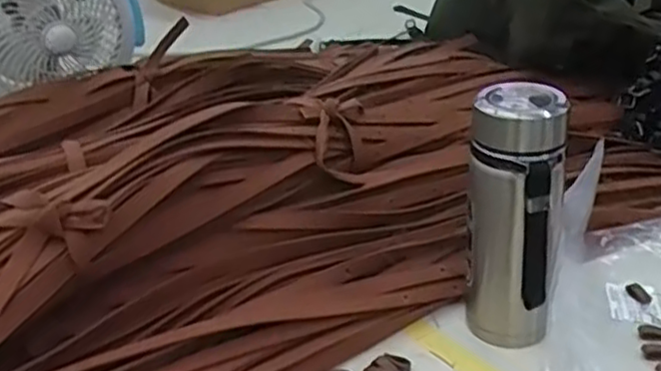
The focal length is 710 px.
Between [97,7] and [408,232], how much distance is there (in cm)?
56.8

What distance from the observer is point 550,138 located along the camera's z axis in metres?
0.495

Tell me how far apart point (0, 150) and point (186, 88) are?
0.207 meters

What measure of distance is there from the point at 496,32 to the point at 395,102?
286 millimetres

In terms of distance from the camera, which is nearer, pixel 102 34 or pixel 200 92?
pixel 200 92

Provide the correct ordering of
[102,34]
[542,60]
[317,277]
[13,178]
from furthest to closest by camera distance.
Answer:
[102,34] → [542,60] → [13,178] → [317,277]

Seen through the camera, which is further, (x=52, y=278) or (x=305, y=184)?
(x=305, y=184)

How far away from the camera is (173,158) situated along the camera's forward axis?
1.895ft

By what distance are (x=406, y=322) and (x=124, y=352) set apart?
22.7 cm

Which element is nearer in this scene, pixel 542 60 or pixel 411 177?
pixel 411 177

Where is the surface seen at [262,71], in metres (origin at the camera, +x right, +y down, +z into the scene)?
(-0.079, -0.132, 0.814)

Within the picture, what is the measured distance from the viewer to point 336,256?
0.613m

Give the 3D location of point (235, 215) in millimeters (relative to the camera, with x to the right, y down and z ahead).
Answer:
(-82, 26, 604)

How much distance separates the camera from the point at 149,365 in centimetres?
50.4

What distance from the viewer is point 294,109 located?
0.671 m

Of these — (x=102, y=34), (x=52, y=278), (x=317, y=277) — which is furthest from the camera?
(x=102, y=34)

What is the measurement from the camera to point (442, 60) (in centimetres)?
83.8

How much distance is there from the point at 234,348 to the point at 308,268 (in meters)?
0.102

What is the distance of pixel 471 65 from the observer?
840 millimetres

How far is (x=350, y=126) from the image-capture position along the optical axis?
68.8 centimetres

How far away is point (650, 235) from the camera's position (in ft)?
2.212

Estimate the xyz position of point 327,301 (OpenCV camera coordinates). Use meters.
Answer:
(-0.003, 0.095, 0.577)

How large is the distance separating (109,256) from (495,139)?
30.2 cm
